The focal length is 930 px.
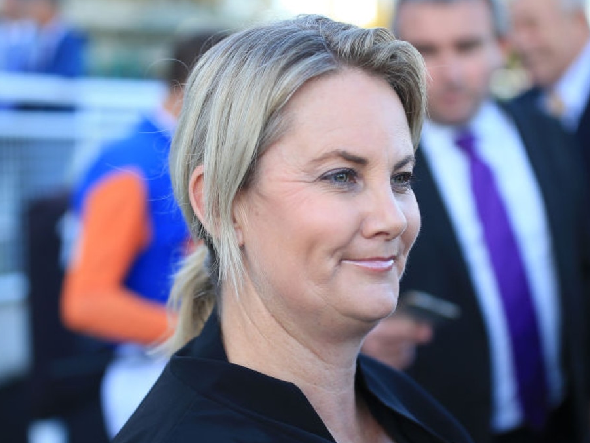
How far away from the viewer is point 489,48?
3138 mm

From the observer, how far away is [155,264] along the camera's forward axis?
3351 millimetres

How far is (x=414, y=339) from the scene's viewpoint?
248 cm

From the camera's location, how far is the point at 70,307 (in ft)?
11.0

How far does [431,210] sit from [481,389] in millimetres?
543

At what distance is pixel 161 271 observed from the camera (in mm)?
3352

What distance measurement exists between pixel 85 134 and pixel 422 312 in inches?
193

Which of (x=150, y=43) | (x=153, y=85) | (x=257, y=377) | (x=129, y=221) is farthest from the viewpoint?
(x=150, y=43)

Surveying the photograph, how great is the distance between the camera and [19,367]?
6821 millimetres

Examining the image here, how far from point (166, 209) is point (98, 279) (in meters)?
0.44

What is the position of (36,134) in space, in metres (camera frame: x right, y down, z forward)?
(-1.80, -0.60, 6.51)

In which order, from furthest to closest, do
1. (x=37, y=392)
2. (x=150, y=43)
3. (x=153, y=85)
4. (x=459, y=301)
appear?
(x=150, y=43)
(x=153, y=85)
(x=37, y=392)
(x=459, y=301)

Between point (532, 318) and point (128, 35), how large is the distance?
31358 mm

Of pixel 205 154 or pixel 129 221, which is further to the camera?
pixel 129 221

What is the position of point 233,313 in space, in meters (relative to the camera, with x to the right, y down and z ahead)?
(-0.11, 0.17, 1.70)

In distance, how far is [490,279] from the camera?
2823mm

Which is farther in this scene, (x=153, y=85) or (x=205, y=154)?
(x=153, y=85)

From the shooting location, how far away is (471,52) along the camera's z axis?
3.08 m

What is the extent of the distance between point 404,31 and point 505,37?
453mm

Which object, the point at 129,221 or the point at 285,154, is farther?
the point at 129,221

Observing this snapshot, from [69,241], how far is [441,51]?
6.28 feet

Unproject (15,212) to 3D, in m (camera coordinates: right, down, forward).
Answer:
(-1.90, -0.06, 6.39)

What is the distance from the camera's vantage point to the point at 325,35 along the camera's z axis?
1657mm
